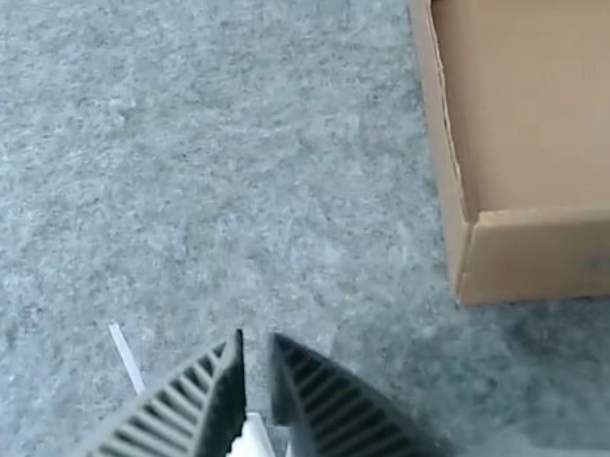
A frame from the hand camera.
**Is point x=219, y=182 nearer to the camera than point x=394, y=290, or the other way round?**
The closer one is point x=394, y=290.

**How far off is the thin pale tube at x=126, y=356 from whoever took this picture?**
Looks like 21.2 centimeters.

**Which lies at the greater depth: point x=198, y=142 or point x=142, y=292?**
Point x=198, y=142 is further.

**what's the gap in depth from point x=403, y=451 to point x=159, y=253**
Around 14.5 centimeters deeper.

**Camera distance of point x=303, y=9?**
About 29.4 centimeters from the camera.

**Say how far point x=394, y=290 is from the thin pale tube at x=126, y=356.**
Estimated: 9.9 centimeters.

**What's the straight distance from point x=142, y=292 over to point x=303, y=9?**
16.0 centimeters

